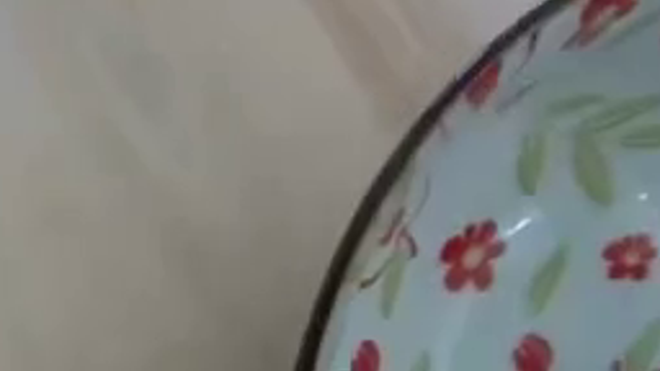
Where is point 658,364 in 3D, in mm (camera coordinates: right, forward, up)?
(55, 147, -31)

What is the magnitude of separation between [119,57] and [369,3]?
48 millimetres

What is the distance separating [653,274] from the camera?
0.484 ft

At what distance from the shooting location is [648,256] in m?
0.147

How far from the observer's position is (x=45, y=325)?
13.5cm

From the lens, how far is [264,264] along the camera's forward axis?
14.6 centimetres

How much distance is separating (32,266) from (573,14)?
9.2 centimetres

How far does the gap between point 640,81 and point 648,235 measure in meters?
0.027

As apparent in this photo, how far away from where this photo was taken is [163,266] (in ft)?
0.467

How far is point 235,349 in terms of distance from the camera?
0.141m

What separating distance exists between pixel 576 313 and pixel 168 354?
0.068 m

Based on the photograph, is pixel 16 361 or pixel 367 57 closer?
pixel 16 361

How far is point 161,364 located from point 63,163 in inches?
1.54

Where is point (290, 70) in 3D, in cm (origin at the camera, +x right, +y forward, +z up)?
(-0.8, 15.6, 2.1)

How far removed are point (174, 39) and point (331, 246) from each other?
0.047 metres

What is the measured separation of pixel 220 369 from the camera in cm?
14.0

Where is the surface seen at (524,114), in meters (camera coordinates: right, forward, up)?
(0.028, 0.132, 0.010)

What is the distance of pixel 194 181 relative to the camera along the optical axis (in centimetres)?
14.7

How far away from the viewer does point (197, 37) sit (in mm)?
154

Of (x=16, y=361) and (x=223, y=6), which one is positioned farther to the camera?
(x=223, y=6)
